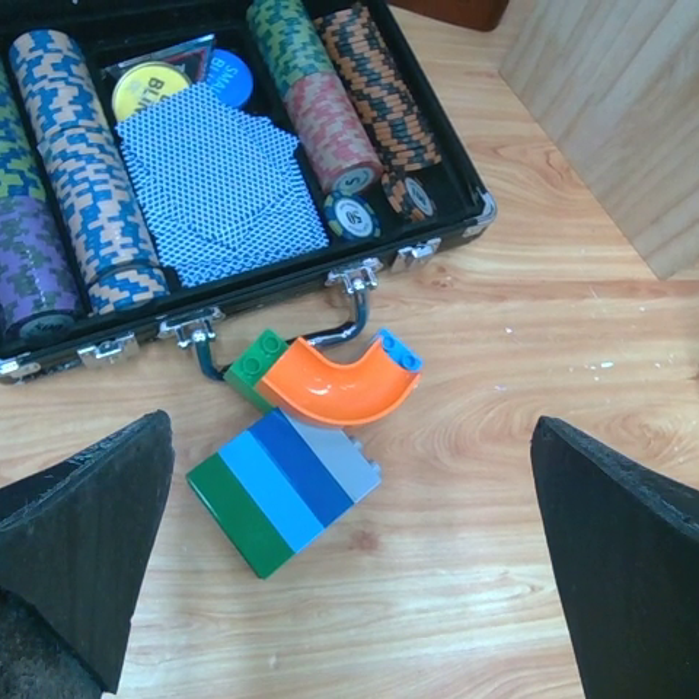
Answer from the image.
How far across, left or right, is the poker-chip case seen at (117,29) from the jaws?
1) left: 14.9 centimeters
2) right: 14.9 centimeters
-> 1
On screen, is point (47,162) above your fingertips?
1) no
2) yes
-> 2
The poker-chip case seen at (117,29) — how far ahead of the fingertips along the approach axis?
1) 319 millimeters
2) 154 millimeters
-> 1
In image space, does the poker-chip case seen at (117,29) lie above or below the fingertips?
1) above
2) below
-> 1
